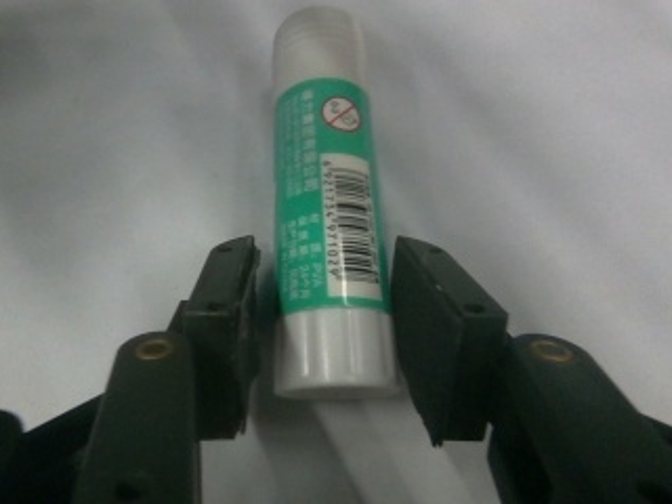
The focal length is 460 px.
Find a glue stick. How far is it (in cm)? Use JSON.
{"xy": [337, 362], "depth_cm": 8.4}
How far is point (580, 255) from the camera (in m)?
0.12
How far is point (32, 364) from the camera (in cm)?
10.5
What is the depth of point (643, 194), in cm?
12.8
